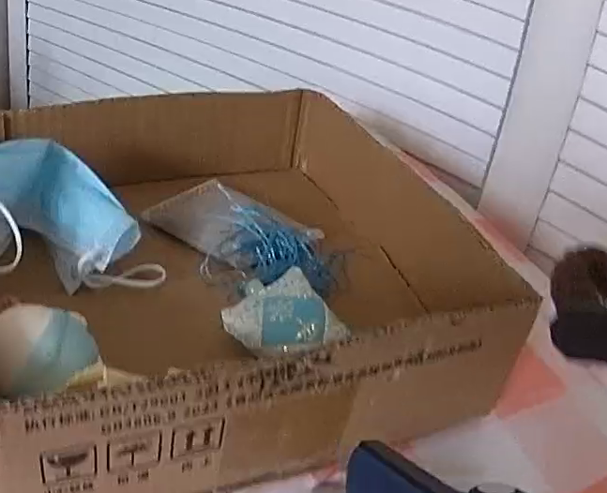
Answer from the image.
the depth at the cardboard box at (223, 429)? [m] It's 0.256 m away.
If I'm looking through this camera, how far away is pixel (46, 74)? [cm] Maybe 95.2 cm.
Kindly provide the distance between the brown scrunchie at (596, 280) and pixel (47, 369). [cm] Roughly 20.5 cm in a straight line.
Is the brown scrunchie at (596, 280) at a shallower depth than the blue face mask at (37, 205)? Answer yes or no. Yes
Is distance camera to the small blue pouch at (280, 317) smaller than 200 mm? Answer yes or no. No
